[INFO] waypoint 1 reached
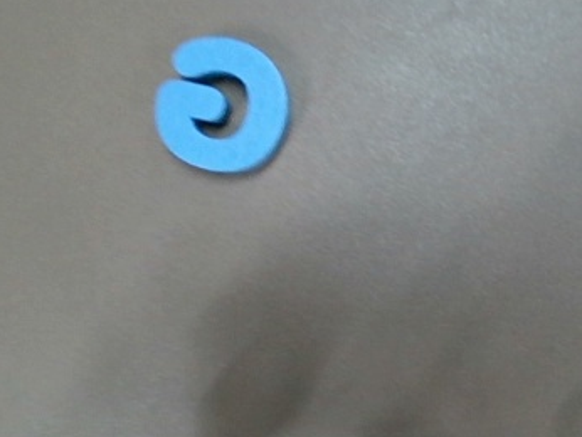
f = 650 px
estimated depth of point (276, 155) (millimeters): 163
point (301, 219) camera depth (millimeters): 162
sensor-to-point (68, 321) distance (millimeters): 173
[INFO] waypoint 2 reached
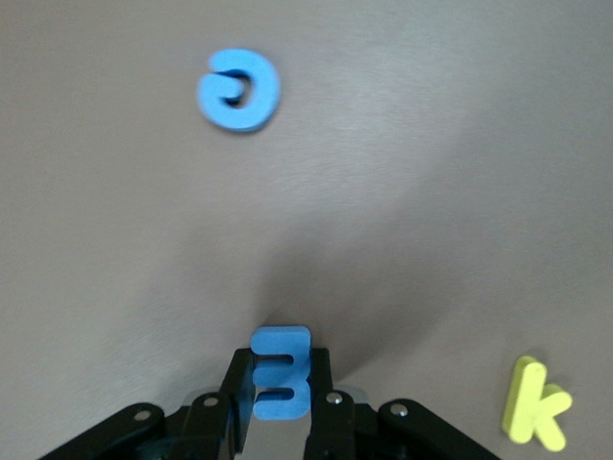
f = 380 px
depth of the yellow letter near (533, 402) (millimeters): 149
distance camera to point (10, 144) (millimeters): 166
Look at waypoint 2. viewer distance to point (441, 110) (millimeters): 152
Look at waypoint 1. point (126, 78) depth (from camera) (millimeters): 170
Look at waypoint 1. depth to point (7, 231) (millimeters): 176
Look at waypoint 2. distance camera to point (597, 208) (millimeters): 150
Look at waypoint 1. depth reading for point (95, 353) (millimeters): 172
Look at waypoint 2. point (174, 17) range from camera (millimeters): 158
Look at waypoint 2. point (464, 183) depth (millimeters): 153
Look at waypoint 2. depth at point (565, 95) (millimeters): 149
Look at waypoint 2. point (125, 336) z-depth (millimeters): 167
